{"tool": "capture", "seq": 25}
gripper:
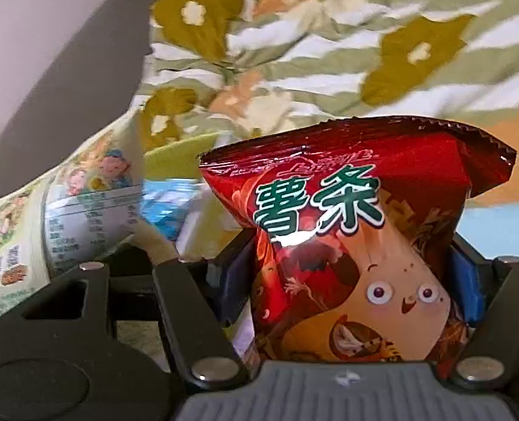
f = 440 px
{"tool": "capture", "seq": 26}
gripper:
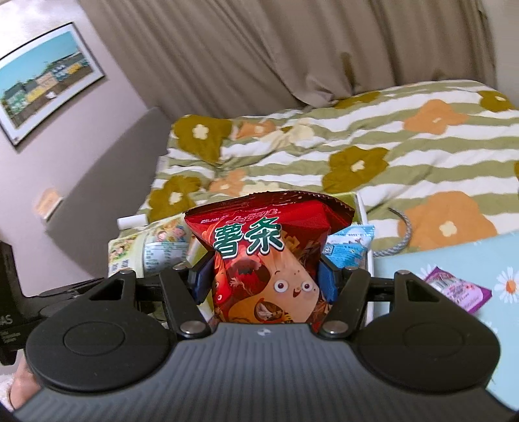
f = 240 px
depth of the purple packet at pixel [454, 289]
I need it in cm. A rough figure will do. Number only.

19

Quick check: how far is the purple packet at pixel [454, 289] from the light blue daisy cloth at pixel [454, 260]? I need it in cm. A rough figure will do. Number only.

11

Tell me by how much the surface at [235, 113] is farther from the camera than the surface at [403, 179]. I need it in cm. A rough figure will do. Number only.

87

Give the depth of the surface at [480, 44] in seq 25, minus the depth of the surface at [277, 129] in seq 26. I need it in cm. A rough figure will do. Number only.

-45

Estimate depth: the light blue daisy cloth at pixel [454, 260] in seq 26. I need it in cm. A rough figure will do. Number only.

27

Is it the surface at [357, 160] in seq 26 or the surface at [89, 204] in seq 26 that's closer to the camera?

surface at [357, 160] in seq 26

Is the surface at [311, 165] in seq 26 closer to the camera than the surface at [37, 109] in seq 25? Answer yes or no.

Yes.

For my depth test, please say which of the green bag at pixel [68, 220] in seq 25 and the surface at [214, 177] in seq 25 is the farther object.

green bag at pixel [68, 220] in seq 25

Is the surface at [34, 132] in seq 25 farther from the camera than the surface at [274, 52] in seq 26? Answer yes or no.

Yes.

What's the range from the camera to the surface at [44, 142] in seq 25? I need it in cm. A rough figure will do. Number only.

135

